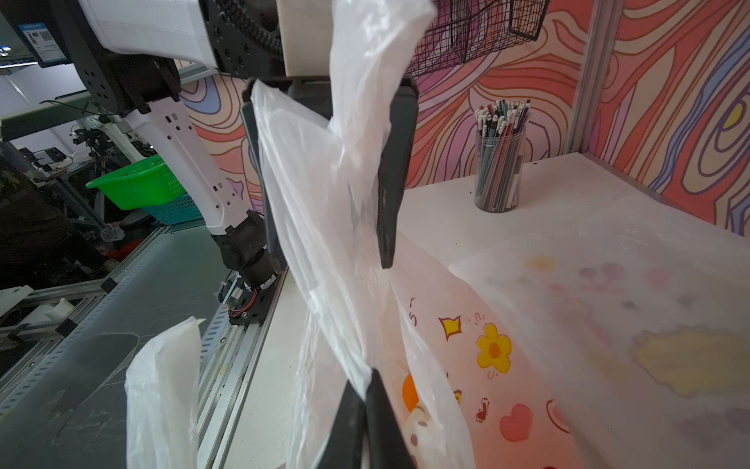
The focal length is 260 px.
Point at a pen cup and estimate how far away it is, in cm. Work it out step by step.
Location: (498, 150)
Endpoints: (499, 212), (500, 136)
Apparent size = √((500 − 499)² + (212 − 136)²) = 76 px
Real size ≈ 14.4 cm
Distance from the camera = focal length × real size / apparent size = 260 × 14.4 / 76 = 49.3 cm
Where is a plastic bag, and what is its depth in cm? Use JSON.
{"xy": [618, 298], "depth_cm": 35.1}
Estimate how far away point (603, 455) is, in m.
0.247
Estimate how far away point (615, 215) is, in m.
0.460
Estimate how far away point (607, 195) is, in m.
0.502
